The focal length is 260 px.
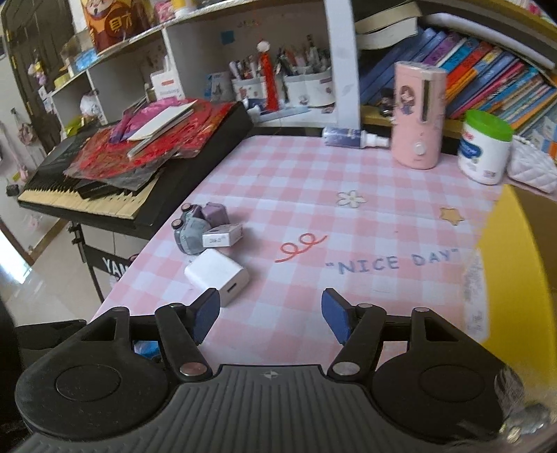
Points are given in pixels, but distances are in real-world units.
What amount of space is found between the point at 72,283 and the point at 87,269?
15.0 centimetres

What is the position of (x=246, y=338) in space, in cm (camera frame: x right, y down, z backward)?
(-2.0, 9.5, -21.9)

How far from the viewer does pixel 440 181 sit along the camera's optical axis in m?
0.330

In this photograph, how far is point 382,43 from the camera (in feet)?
1.105

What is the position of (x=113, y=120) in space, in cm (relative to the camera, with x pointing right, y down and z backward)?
(-56.1, -40.3, -75.9)

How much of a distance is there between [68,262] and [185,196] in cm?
177.1

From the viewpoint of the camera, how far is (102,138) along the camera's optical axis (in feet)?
1.827

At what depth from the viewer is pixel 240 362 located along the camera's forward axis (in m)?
0.202

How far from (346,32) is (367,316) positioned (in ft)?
1.409

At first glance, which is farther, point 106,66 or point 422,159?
point 106,66

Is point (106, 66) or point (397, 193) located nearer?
point (397, 193)

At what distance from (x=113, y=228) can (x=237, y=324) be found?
318mm

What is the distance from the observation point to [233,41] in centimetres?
64.0

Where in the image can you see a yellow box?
(515, 261)

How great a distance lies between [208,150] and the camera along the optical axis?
43.3cm

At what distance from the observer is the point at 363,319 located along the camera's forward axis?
0.083 meters

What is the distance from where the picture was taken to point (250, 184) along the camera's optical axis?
0.391 m

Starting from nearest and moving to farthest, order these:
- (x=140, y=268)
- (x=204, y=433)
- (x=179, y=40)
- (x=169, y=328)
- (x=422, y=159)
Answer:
(x=204, y=433) → (x=169, y=328) → (x=140, y=268) → (x=422, y=159) → (x=179, y=40)
